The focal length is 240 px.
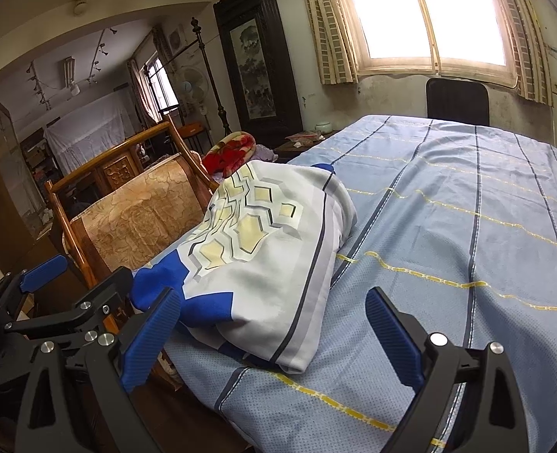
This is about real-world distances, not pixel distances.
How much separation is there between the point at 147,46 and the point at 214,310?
398.8 cm

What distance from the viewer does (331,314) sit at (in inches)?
8.26

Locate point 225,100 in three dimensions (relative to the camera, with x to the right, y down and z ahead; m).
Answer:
(-0.516, -1.229, 2.065)

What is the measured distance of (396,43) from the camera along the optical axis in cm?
109.8

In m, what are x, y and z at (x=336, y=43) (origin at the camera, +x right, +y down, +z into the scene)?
(0.375, -1.155, 1.155)

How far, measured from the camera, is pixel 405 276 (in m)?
0.224

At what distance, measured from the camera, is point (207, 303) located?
0.173 metres

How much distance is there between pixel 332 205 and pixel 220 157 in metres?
1.439

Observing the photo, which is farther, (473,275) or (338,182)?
(338,182)

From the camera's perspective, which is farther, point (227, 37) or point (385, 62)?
point (227, 37)

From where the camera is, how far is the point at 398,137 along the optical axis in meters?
0.495

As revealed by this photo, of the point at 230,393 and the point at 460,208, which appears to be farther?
the point at 460,208

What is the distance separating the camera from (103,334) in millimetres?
61

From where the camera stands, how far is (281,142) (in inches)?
74.05

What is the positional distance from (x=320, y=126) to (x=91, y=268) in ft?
5.535

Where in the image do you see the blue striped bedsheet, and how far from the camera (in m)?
[449, 223], 0.259 m

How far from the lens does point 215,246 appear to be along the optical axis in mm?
244

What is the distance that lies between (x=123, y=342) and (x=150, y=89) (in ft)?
13.220
